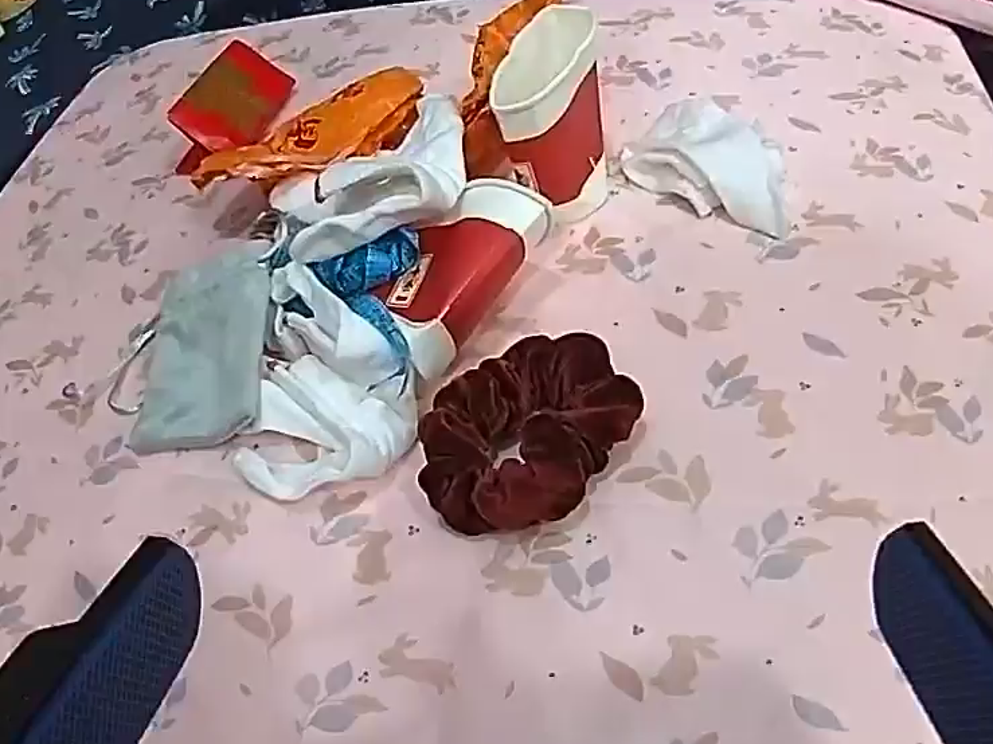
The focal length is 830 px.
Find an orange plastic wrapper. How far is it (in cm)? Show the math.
Position in the image: (359, 121)
Edge pixels: (196, 184), (419, 95)
Size in the image = √((419 - 196)² + (184 - 95)²) = 240 px
True size ≈ 12.7 cm
Distance from the camera = focal length × true size / size in the image = 830 × 12.7 / 240 = 43.9 cm
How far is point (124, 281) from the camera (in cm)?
43.0
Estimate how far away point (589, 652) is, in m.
0.263
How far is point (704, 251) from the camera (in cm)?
38.3
